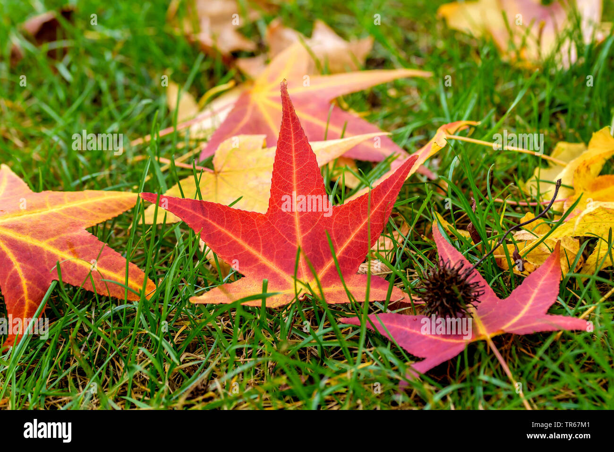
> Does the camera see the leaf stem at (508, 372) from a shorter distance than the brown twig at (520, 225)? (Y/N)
Y
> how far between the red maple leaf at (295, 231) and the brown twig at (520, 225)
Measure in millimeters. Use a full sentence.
From the red maple leaf at (295, 231) to the brown twig at (520, 225) it is 114 mm.
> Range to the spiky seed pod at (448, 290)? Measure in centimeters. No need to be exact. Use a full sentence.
The z-distance from the camera to the spiky seed pod at (448, 290) is 29 cm.
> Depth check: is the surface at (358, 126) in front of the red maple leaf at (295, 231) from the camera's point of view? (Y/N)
N
